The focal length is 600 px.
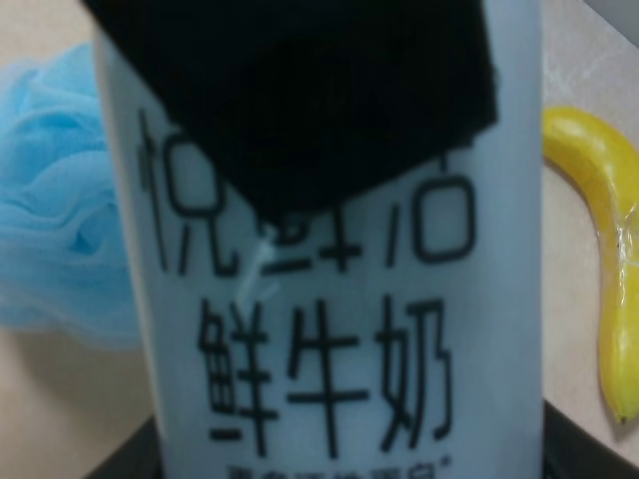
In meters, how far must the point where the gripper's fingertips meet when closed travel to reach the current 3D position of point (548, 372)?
0.247

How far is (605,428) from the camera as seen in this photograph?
10.0cm

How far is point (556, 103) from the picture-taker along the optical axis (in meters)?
0.413

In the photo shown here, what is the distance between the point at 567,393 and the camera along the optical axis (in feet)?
0.370

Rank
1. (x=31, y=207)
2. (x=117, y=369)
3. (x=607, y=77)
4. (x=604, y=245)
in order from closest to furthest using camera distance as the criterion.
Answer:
(x=31, y=207) → (x=117, y=369) → (x=604, y=245) → (x=607, y=77)

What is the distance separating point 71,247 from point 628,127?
14.42 inches

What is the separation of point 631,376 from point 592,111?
197 mm

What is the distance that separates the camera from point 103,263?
0.809 feet

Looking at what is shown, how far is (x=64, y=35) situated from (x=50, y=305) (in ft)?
0.723

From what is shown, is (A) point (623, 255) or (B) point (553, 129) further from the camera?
(B) point (553, 129)

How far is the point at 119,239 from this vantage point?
9.63 inches

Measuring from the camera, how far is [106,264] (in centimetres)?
24.7

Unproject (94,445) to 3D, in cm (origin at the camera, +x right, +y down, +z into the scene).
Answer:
(-3.6, 3.3, 9.8)

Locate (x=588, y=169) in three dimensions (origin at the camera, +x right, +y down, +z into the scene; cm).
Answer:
(16.0, -4.4, 35.7)

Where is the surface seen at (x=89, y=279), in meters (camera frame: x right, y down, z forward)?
(-0.094, 0.015, 0.249)

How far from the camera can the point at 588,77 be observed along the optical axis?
1.412 ft

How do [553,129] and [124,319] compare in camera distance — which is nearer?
[124,319]

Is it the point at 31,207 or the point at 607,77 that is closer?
the point at 31,207

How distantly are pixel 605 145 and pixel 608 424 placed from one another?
0.987 feet

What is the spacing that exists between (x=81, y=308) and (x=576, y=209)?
28.6cm

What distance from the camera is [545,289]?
0.353 metres

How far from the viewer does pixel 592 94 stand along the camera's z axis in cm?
42.3

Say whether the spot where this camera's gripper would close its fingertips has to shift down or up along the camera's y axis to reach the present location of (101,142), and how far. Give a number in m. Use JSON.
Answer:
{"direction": "up", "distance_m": 0.072}

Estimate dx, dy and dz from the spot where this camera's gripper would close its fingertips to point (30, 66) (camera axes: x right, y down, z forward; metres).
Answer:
(-0.128, -0.107, 0.142)

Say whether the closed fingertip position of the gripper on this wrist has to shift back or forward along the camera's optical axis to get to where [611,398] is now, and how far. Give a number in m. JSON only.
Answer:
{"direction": "back", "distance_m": 0.022}

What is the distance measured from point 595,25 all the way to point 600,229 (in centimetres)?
19.2

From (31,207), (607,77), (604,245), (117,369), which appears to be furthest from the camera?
(607,77)
